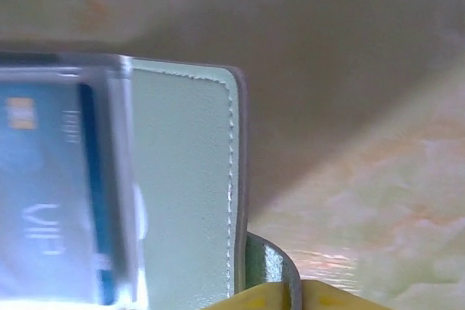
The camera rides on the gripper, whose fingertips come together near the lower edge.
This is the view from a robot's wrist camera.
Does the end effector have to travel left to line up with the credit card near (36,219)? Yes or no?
Yes.
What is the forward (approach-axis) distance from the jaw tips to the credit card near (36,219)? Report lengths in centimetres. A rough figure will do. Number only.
5
